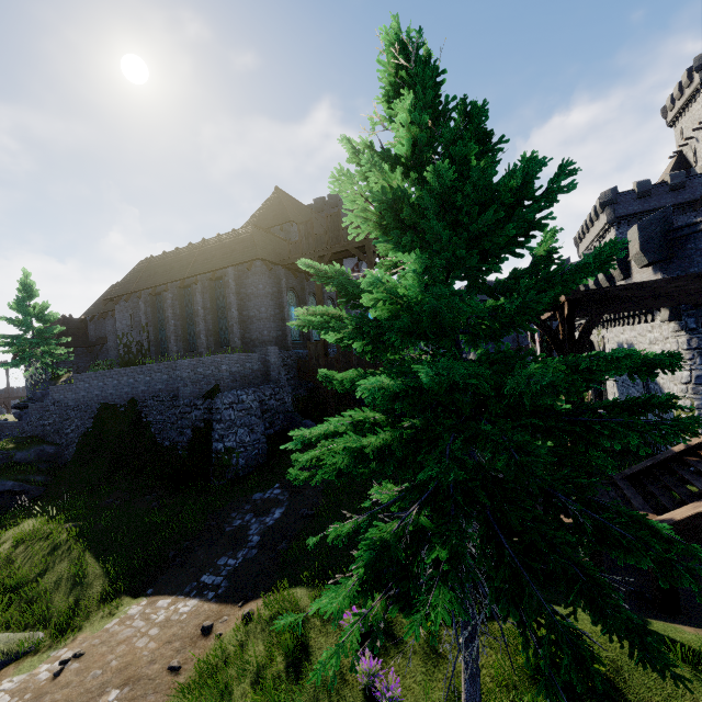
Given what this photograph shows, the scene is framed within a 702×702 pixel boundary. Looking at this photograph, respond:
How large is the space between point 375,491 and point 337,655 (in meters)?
4.21

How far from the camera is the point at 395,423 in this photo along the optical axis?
186 inches

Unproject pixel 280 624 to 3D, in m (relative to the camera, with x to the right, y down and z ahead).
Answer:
(-0.71, 2.76, 3.54)

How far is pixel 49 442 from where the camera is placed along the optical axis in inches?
938

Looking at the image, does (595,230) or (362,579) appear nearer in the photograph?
(362,579)

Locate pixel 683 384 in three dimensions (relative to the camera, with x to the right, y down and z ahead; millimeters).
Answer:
(14590, 1466, 15383)

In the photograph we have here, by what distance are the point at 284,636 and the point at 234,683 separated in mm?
1300

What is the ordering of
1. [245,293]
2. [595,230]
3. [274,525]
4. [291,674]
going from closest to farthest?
[291,674] < [274,525] < [245,293] < [595,230]

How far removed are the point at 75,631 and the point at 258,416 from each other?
9.75 m

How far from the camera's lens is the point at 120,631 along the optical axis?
945 centimetres

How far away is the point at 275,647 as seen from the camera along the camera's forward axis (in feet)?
25.5

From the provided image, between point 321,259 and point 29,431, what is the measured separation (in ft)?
80.4

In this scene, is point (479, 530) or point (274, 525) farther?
point (274, 525)

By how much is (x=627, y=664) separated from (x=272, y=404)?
16.8 m

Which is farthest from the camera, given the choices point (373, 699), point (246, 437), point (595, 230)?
point (595, 230)

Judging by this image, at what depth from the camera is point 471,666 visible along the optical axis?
567cm

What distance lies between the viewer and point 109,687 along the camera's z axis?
780 cm

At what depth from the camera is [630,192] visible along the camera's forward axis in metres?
41.2

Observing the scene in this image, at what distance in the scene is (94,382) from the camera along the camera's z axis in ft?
74.5

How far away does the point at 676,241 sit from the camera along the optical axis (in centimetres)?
1466

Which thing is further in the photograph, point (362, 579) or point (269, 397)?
point (269, 397)

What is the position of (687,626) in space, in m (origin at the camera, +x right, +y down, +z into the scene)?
(6.53, 5.36, 6.82)

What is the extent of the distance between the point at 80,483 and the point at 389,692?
20.8 m
